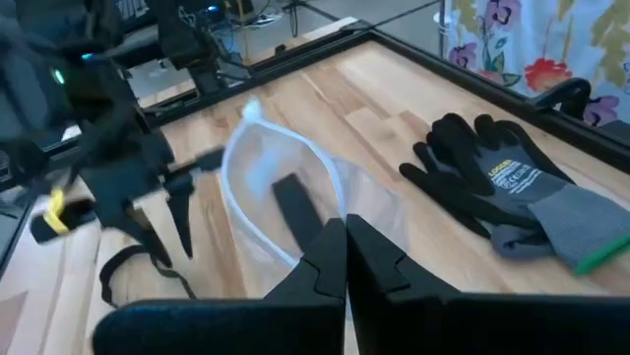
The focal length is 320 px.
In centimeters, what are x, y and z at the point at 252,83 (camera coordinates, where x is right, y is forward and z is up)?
(-12.6, 67.2, 19.8)

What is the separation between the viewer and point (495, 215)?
313 millimetres

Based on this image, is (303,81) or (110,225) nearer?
(110,225)

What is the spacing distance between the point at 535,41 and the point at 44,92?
140.2 centimetres

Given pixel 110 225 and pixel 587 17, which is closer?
pixel 110 225

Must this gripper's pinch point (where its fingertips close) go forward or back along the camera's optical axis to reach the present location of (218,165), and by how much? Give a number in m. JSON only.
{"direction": "forward", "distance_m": 0.211}

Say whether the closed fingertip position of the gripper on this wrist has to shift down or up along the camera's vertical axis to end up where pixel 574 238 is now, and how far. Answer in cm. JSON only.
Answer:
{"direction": "down", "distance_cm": 3.2}

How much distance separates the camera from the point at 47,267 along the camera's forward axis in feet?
1.413

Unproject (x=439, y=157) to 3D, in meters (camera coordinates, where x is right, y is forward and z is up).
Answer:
(0.153, 0.387, 0.025)

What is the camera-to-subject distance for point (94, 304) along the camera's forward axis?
36.9cm

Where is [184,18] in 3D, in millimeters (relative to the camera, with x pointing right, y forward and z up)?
(-219, 544, 272)

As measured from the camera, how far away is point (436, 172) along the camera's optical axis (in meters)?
0.373

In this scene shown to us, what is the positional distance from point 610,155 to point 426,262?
9.15 inches

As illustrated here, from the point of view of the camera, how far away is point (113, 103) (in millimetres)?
288

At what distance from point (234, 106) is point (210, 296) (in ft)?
1.319

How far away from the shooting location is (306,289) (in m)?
0.060

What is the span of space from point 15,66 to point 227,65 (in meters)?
0.468

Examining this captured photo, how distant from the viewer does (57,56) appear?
242mm

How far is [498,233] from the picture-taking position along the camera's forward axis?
299 millimetres

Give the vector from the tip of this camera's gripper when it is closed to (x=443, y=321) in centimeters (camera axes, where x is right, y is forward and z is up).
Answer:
(0.6, -6.9, 0.0)

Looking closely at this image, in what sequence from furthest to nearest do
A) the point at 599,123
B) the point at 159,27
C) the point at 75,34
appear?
the point at 599,123
the point at 159,27
the point at 75,34

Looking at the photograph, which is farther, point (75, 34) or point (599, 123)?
point (599, 123)

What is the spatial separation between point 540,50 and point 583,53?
0.141m

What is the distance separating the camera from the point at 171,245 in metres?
0.408

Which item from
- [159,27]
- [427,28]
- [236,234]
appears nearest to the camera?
[236,234]

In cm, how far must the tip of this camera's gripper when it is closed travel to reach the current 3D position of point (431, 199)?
28.2

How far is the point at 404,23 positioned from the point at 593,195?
2.959 meters
